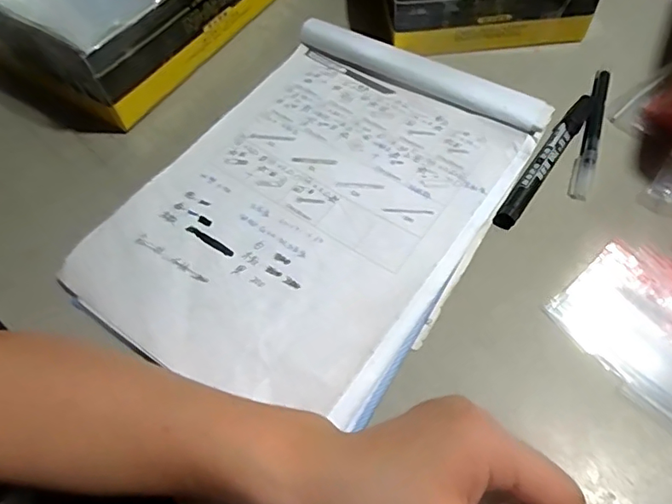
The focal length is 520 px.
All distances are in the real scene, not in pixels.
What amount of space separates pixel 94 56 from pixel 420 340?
0.297 metres

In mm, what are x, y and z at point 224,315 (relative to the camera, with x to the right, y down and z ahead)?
(-71, 40, 334)

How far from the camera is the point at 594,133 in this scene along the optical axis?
1.289ft

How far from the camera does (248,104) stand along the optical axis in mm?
427

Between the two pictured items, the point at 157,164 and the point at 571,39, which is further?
the point at 571,39

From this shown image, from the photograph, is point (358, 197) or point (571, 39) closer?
point (358, 197)

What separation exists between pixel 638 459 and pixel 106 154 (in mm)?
419

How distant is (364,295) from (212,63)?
26.5 cm

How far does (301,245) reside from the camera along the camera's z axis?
35.7cm

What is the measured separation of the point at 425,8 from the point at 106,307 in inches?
12.74

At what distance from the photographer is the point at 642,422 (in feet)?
0.971

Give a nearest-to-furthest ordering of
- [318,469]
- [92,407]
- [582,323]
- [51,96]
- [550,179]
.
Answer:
[318,469]
[92,407]
[582,323]
[550,179]
[51,96]

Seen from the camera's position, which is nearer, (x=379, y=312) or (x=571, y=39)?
(x=379, y=312)

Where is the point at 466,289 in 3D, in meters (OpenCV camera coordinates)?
(0.086, 0.025, 0.343)

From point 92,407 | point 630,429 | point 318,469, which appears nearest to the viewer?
point 318,469

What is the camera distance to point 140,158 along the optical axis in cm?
40.4

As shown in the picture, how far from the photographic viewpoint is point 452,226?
0.357m

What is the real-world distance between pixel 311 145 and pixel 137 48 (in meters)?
0.149

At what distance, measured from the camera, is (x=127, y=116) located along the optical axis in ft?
1.373

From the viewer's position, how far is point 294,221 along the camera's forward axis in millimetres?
368

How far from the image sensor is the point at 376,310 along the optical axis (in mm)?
328

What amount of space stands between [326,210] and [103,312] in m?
0.162

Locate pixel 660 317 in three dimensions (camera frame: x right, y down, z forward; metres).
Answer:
(0.201, 0.040, 0.319)
